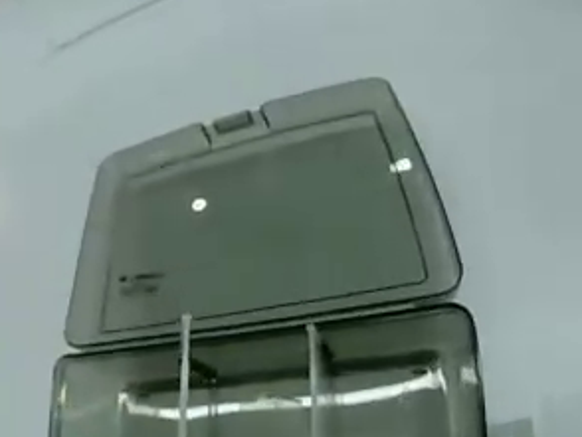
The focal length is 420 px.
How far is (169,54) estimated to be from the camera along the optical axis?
313mm

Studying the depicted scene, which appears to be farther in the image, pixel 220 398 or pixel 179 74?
pixel 179 74

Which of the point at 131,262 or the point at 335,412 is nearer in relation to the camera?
the point at 335,412

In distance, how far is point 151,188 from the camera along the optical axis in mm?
206

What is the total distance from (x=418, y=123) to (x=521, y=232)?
78 mm

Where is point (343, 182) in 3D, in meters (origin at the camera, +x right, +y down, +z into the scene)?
(0.023, -0.016, 0.179)

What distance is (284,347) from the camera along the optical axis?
0.486 feet

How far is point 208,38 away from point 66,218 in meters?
0.178

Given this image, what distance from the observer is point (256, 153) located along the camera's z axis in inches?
7.88

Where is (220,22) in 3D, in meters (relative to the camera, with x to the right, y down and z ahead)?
(-0.047, -0.163, 0.317)

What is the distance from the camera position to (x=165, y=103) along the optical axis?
0.279m

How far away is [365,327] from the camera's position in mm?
138

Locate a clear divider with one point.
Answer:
(181, 394)

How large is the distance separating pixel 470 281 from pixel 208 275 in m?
0.113

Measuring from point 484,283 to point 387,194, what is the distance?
0.057m

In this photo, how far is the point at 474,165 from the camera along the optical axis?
197mm

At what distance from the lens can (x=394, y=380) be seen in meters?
0.155
